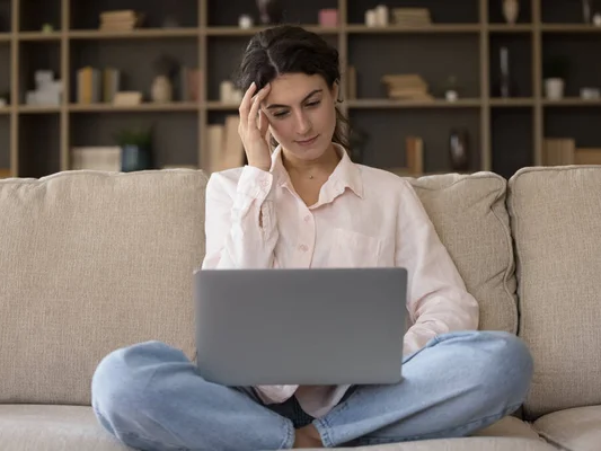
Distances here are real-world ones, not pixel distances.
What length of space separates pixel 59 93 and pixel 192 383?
3.93 meters

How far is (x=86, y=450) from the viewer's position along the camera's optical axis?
5.36ft

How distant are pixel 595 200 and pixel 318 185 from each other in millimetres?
594

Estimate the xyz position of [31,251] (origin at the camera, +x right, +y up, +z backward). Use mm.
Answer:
(-565, -56, -2127)

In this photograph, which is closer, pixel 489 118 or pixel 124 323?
pixel 124 323

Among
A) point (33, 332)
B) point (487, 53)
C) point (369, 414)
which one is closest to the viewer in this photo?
point (369, 414)

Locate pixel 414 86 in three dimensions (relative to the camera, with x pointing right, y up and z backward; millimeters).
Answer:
(581, 710, -5149)

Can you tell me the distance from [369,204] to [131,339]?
1.85ft

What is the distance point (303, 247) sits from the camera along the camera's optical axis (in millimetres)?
2039

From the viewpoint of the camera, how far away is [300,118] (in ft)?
7.04

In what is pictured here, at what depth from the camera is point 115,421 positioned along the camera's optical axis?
1597 mm

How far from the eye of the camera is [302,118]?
7.05ft

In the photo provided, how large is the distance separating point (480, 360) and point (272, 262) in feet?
1.79

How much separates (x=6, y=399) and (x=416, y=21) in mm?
3605

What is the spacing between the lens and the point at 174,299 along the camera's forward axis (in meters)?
2.07

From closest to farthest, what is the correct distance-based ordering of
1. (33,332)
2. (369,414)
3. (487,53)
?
(369,414), (33,332), (487,53)

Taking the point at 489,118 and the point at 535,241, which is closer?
the point at 535,241

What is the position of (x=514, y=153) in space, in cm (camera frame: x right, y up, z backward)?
(112, 37, -525)

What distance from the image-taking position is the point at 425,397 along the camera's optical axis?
1.65 meters

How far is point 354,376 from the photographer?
61.1 inches

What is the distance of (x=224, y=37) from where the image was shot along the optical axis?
5318mm

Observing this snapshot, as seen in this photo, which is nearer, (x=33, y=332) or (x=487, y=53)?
(x=33, y=332)

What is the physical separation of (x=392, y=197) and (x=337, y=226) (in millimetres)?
137
